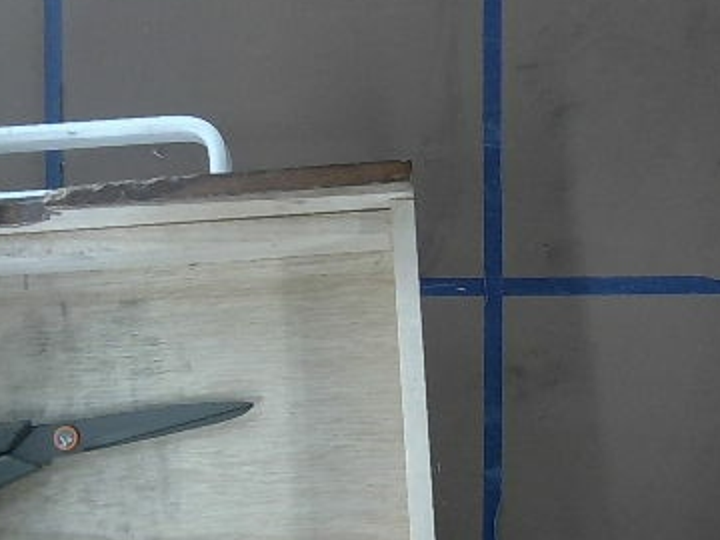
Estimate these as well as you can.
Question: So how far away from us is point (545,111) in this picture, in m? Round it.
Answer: 0.50 metres

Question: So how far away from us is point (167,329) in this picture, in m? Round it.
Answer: 0.41 metres

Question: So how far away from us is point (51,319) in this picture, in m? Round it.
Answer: 0.41 metres

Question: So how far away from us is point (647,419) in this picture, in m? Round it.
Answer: 0.49 metres

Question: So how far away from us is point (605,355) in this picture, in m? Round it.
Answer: 0.49 metres

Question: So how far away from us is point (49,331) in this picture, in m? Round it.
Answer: 0.41 metres

